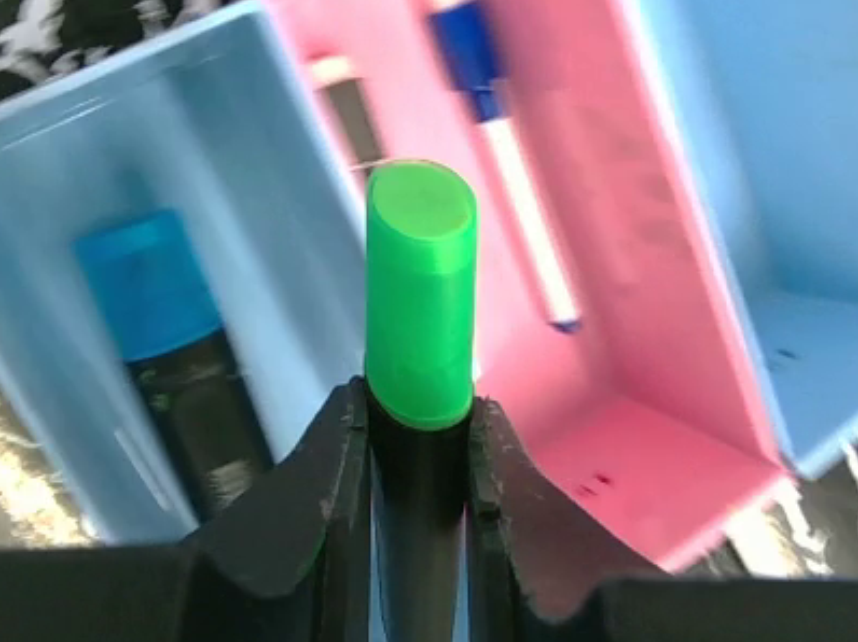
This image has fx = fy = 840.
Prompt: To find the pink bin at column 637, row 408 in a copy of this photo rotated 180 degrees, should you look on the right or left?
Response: left

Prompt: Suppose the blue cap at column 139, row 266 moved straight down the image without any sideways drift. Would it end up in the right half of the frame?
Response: no

